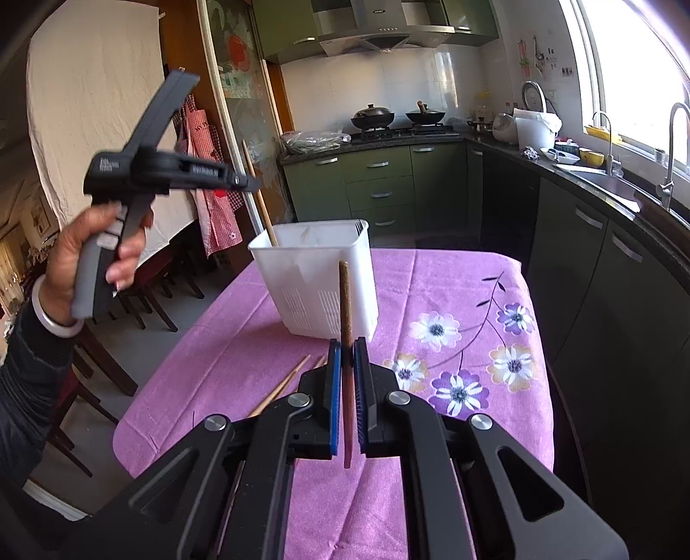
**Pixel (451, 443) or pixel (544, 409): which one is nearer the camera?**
pixel (451, 443)

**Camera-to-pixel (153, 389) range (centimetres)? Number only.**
34.4

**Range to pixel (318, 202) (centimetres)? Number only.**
185.6

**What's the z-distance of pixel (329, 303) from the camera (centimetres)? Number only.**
32.6

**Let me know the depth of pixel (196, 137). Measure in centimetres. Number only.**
102.8

